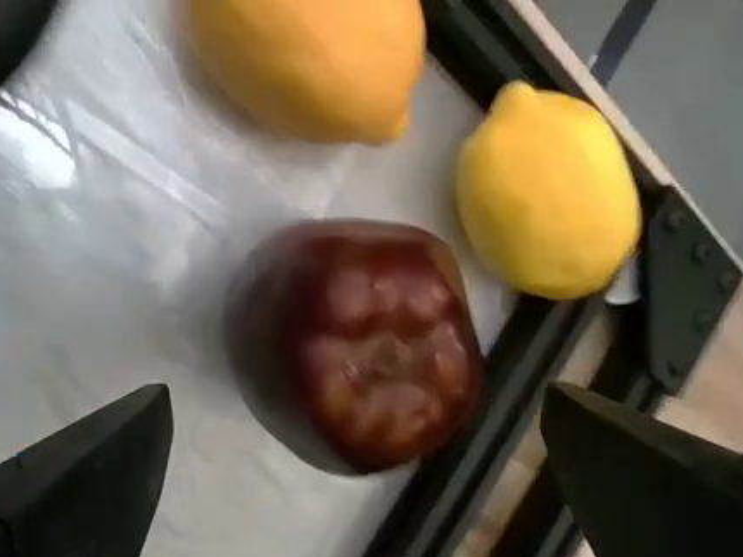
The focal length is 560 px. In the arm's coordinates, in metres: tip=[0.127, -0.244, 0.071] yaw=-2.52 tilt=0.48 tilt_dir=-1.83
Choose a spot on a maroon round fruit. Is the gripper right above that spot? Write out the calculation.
Maroon round fruit: at (360, 364)
Going straight down, the gripper lands at: (349, 405)
Gap right in the picture ≈ 0.003 m
Gap up in the picture ≈ 0.008 m
Picture right, in the arm's axes = (cos(yaw), sin(yaw)) = (cos(-2.52), sin(-2.52)) = (-0.813, -0.582)
Picture up, in the arm's axes = (-sin(yaw), cos(yaw)) = (0.582, -0.813)
Move = gap right × picture right + gap up × picture up = 0.003 × (-0.813, -0.582) + 0.008 × (0.582, -0.813) = (0.002, -0.008) m
Target = tip + move = (0.127, -0.244) + (0.002, -0.008) = (0.129, -0.252) m
Distance to move = √(0.002² + (-0.008)²) = 0.008 m
Lined up (within 0.02 m)? 0.008 < 0.02, so yes
